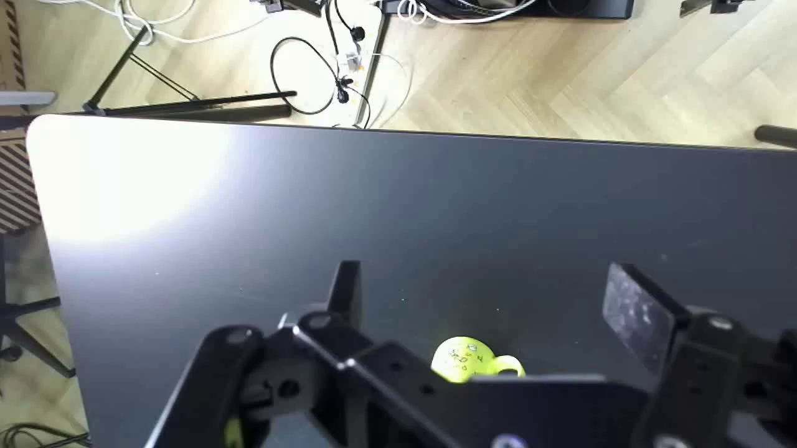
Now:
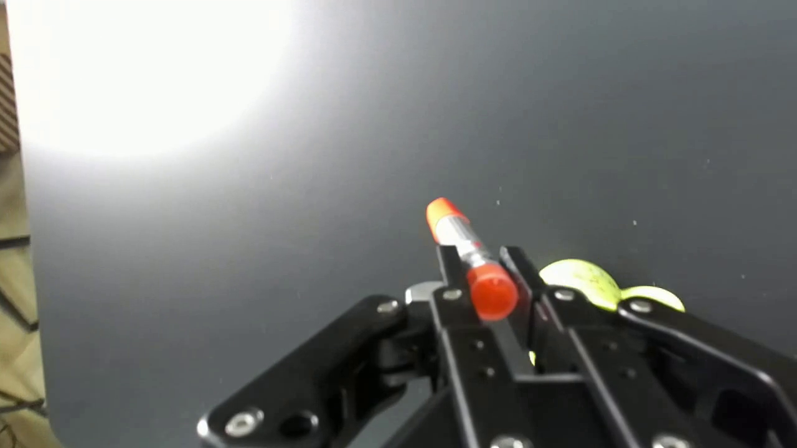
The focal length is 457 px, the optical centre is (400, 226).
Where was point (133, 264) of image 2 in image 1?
[148, 352]
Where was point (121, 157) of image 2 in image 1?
[130, 276]
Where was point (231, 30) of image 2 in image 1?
[199, 187]
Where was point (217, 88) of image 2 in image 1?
[194, 226]
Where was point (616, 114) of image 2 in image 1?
[473, 237]
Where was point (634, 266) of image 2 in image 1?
[505, 338]
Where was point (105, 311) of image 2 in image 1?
[131, 386]
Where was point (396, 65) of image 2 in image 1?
[318, 208]
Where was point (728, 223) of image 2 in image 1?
[562, 306]
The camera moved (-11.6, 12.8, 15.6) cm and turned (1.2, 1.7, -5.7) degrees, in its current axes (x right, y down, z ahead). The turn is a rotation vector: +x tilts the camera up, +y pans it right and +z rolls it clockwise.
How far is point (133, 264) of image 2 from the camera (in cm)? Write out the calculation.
In image 1: (148, 352)
Lens distortion: small
With the camera's turn undone = (148, 352) rotated by (-1.2, -1.7, 5.7) degrees = (116, 338)
Disparity in y = 338 - 264 = 74 px
Pixels from centre = 338 - 226 = 112 px
Depth = (focal length * move down - pixels from centre * move ahead) / disparity = (457 * 12.8 - 112 * 15.6) / 74 = (5849.6 - 1747.2) / 74 = 4102.4 / 74 = 55.4 cm
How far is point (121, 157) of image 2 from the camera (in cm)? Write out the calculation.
In image 1: (130, 276)
Lens distortion: small
With the camera's turn undone = (130, 276) rotated by (-1.2, -1.7, 5.7) degrees = (107, 258)
Disparity in y = 258 - 157 = 101 px
Pixels from centre = 258 - 226 = 32 px
Depth = (focal length * move down - pixels from centre * move ahead) / disparity = (457 * 12.8 - 32 * 15.6) / 101 = (5849.6 - 499.2) / 101 = 5350.4 / 101 = 53.0 cm
